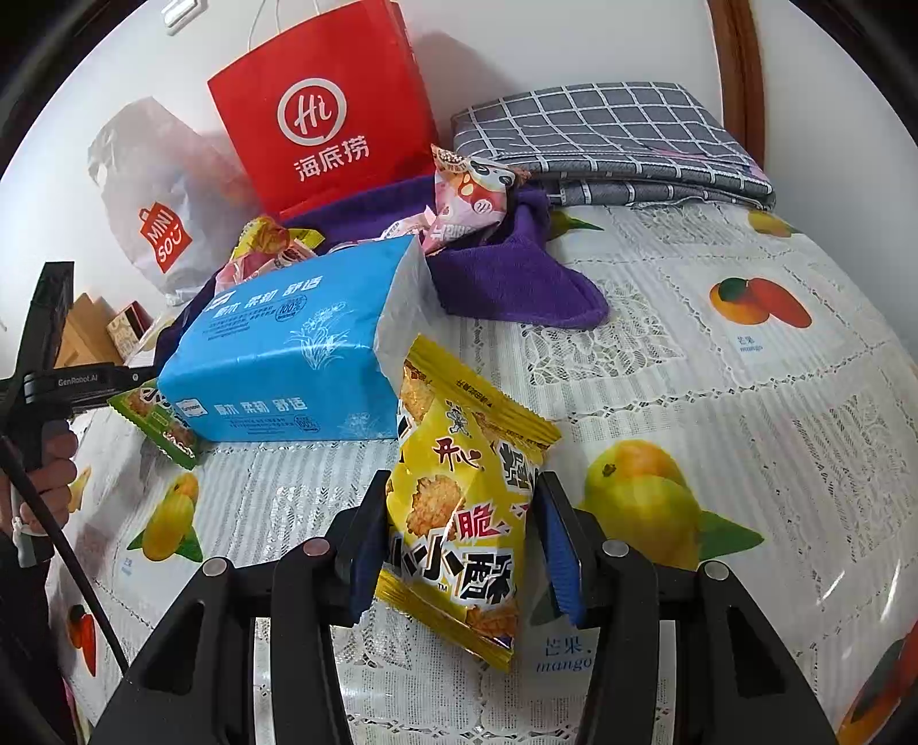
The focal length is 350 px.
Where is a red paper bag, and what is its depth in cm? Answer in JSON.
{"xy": [326, 109], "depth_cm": 26.6}
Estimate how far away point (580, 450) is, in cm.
13.2
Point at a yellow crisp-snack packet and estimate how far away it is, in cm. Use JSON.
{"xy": [460, 485], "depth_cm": 8.9}
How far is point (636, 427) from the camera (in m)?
0.132
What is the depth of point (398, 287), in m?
0.141
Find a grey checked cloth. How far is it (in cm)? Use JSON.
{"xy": [597, 143], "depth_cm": 26.8}
